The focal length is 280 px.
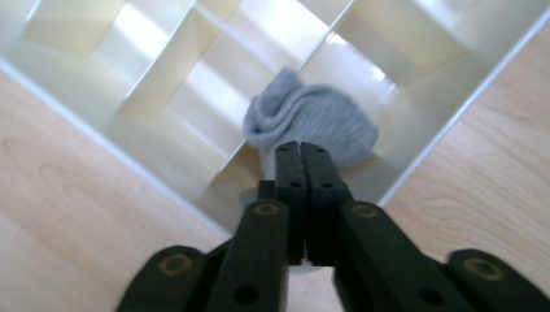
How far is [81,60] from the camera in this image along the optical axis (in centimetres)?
16.6

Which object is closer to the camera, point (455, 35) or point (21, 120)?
point (455, 35)

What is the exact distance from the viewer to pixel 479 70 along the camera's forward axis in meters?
0.111

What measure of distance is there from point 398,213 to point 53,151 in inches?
9.36

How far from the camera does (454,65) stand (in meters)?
0.135

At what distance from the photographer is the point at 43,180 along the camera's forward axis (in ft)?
0.634

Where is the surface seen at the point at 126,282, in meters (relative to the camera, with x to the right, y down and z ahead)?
(-0.106, 0.091, 0.201)

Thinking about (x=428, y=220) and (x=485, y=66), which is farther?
(x=428, y=220)

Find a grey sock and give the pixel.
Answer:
(311, 128)

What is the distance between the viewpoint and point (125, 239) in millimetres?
197

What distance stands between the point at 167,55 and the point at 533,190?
24.2 centimetres

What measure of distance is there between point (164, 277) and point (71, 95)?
0.347ft

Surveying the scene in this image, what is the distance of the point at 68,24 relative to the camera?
0.151 metres

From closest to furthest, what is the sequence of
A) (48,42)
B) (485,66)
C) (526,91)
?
(485,66)
(48,42)
(526,91)

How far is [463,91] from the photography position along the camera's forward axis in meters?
0.110

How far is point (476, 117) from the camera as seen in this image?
0.181 m

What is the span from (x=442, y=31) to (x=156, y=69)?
13.9 centimetres

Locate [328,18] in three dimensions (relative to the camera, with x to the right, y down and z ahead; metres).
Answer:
(0.034, -0.084, 0.174)
